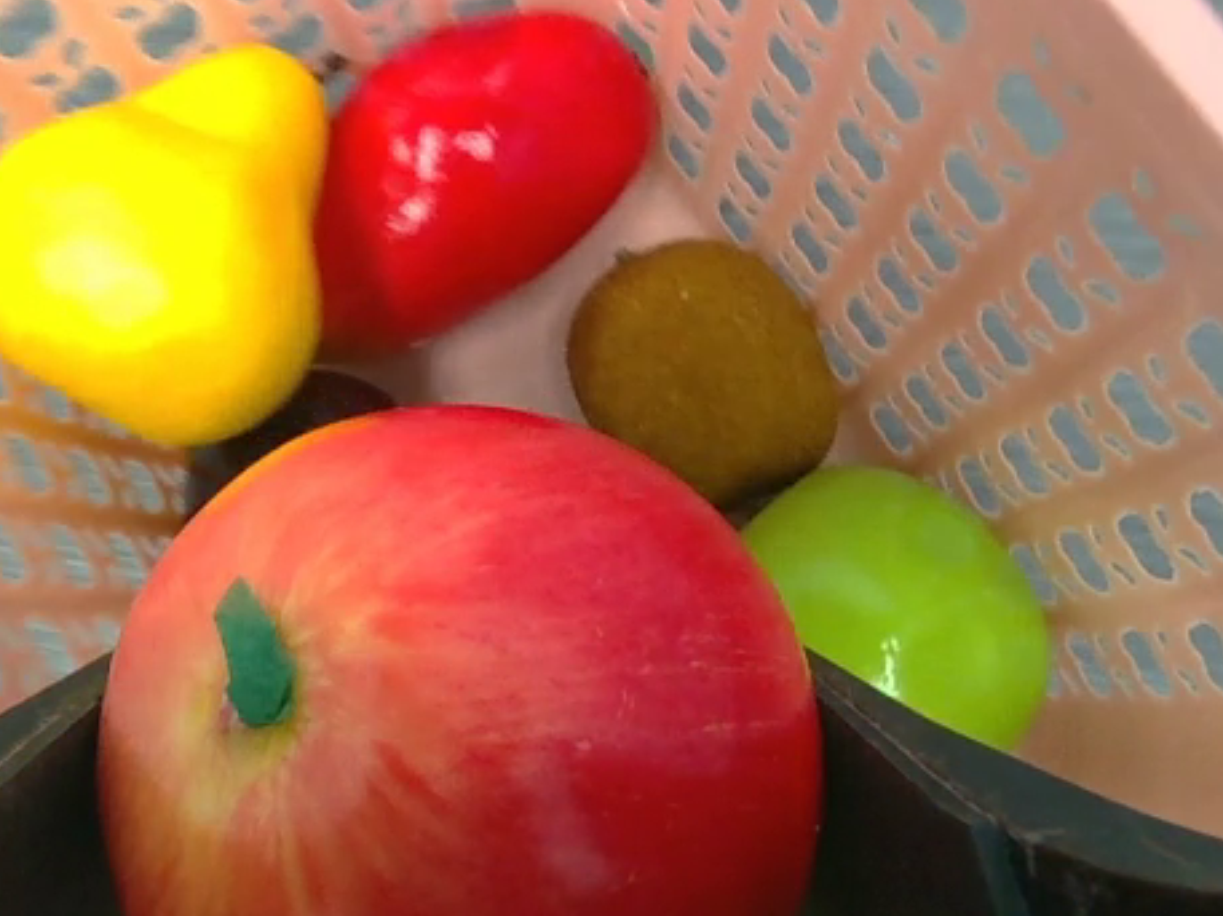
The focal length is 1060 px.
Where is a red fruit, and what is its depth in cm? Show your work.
Pixel: (469, 148)
Endpoints: (394, 51), (526, 281)
Span in pixels = √((526 - 394)² + (281 - 51)²) = 265 px
True span ≈ 5.9 cm
Distance = focal length · true span / span in pixels = 1060 · 5.9 / 265 = 23.6 cm
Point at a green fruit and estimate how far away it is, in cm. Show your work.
Pixel: (900, 595)
Endpoints: (750, 519), (1048, 658)
Span in pixels = √((1048 - 750)² + (658 - 519)²) = 329 px
True span ≈ 6.3 cm
Distance = focal length · true span / span in pixels = 1060 · 6.3 / 329 = 20.3 cm
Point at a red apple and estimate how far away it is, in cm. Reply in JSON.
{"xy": [456, 753], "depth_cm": 8.6}
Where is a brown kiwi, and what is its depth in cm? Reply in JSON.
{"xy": [705, 365], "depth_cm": 24.2}
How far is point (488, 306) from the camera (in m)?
0.258
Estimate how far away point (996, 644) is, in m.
0.198
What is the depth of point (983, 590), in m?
0.201
